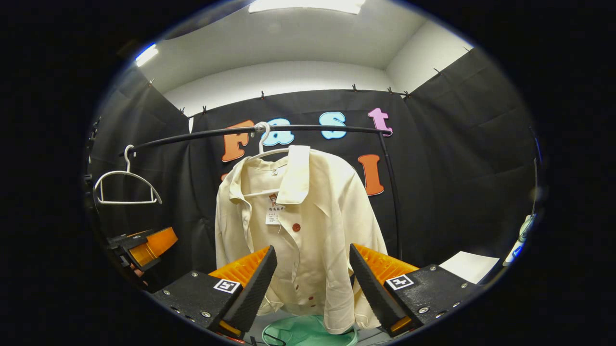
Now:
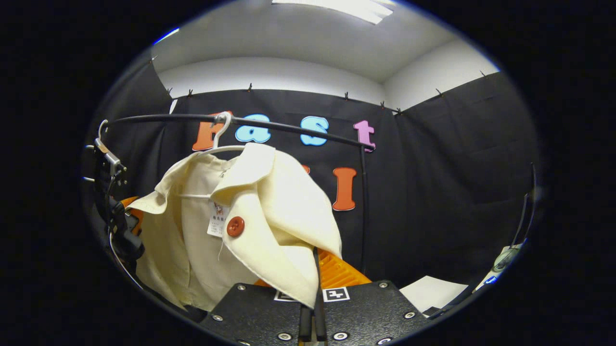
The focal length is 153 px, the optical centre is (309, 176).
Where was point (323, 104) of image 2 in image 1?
[334, 99]
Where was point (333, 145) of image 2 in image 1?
[353, 136]
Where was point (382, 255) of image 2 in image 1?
[416, 234]
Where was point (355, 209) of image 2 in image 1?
[384, 192]
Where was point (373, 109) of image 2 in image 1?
[382, 96]
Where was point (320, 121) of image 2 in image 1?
[337, 116]
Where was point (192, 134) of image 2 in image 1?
[218, 147]
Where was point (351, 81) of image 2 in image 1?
[355, 72]
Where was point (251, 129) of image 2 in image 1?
[275, 134]
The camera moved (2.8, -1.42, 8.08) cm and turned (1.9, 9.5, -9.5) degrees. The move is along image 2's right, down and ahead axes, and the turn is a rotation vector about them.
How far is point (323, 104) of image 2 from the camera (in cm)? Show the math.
In image 1: (334, 99)
Lens distortion: too large to triangulate
Depth ~ 105.9 cm
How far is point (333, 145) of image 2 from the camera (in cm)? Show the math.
In image 1: (353, 136)
Lens distortion: too large to triangulate
Depth ~ 100.5 cm
